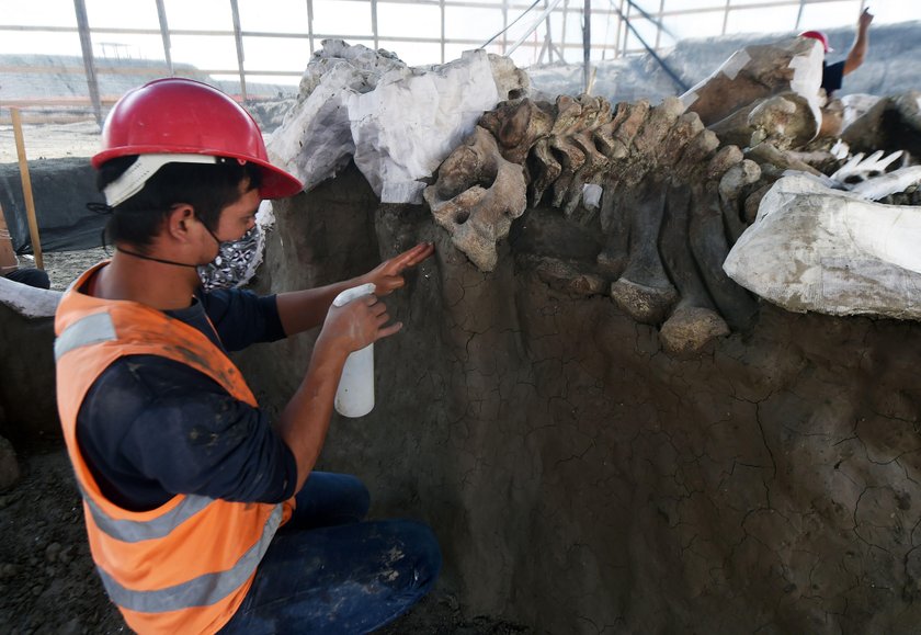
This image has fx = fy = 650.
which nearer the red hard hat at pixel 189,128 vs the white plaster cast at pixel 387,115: red hard hat
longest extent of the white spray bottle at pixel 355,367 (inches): 8.7
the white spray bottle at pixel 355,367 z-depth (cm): 109.4
